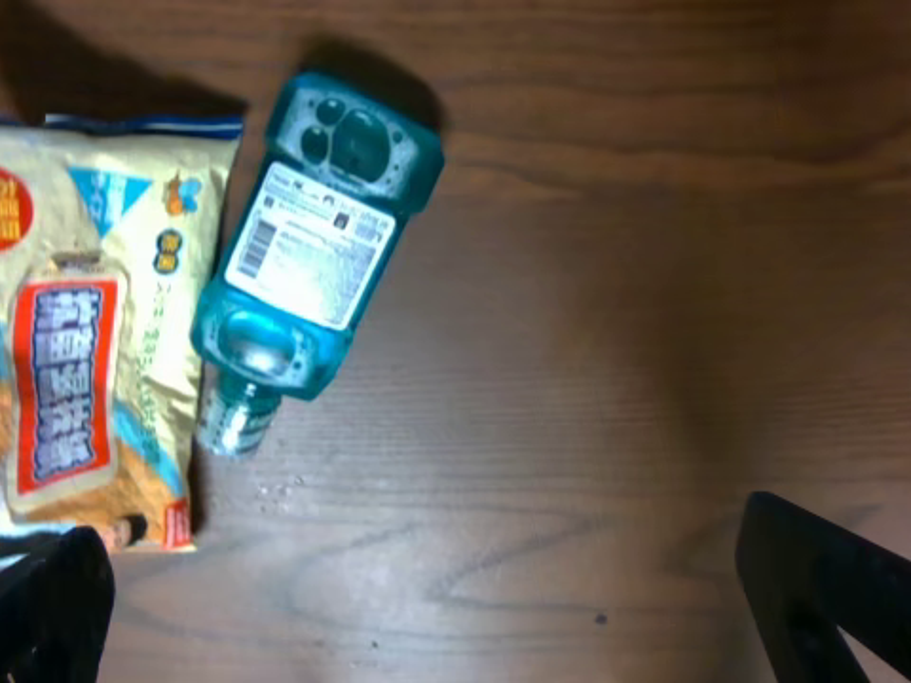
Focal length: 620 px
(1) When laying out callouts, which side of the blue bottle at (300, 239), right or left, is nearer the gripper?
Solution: right
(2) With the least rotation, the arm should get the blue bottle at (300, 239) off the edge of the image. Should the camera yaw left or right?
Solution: right
